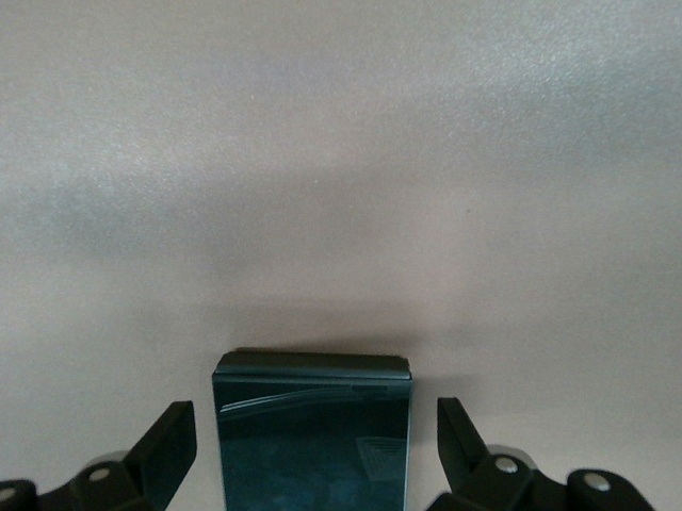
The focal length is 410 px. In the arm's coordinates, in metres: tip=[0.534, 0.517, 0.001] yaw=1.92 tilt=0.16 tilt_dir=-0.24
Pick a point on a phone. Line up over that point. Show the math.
Phone: pixel (312, 437)
Where the gripper would land: (316, 407)
Error right in the image ≈ 0.002 m
Error up in the image ≈ -0.002 m
Image right, in the arm's axes = (cos(yaw), sin(yaw)) = (cos(1.92), sin(1.92)) = (-0.342, 0.940)
Image up, in the arm's axes = (-sin(yaw), cos(yaw)) = (-0.940, -0.342)
Move = error right × image right + error up × image up = 0.002 × (-0.342, 0.940) + (-0.002) × (-0.940, -0.342) = (0.001, 0.003) m
Goal = tip + move = (0.534, 0.517) + (0.001, 0.003) = (0.535, 0.520) m
Distance to move = √(0.001² + 0.003²) = 0.003 m
Lined up to begin with (within 0.02 m)? 0.003 < 0.02, so yes
